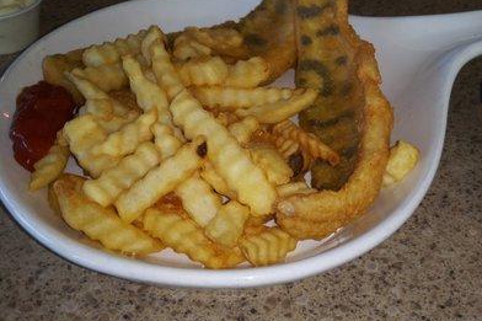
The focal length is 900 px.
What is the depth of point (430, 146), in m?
0.475
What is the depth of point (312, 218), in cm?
42.5
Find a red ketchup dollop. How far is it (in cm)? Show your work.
Position in the image: (38, 121)
Edges: (20, 162), (55, 85)
Apparent size = √((55 − 20)² + (162 − 85)²) = 85 px
Physical size ≈ 4.4 cm
Distance from the camera = focal length × physical size ÷ apparent size = 900 × 4.4 ÷ 85 = 46.6 cm
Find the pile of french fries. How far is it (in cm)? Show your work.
Position in the image: (185, 151)
Edges: (59, 133), (395, 181)
Apparent size = √((395 − 59)² + (181 − 133)²) = 339 px
Physical size ≈ 16.4 cm
Distance from the camera = focal length × physical size ÷ apparent size = 900 × 16.4 ÷ 339 = 43.5 cm
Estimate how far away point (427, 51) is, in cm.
55.9
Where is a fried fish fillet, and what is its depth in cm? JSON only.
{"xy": [337, 110], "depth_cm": 48.3}
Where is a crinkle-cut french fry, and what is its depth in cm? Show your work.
Position in the image: (225, 154)
Edges: (176, 96), (271, 210)
Apparent size = √((271 − 176)² + (210 − 96)²) = 148 px
Physical size ≈ 7.0 cm
Distance from the camera = focal length × physical size ÷ apparent size = 900 × 7.0 ÷ 148 = 42.6 cm
